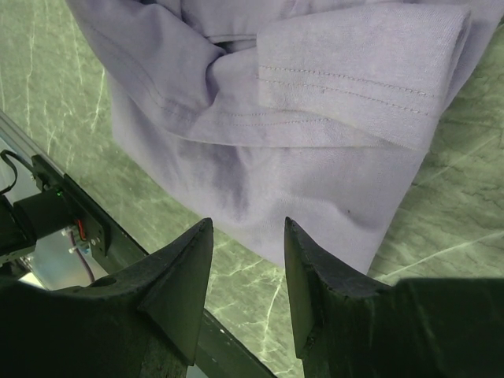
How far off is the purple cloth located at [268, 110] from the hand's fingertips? ~7 centimeters
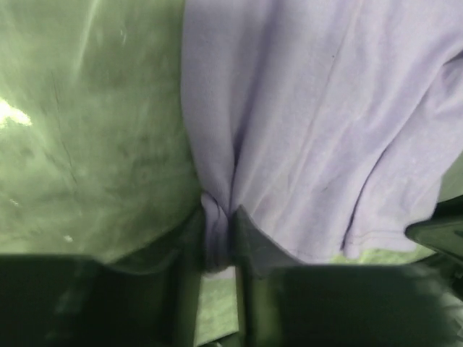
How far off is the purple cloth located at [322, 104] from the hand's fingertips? ~8 centimeters
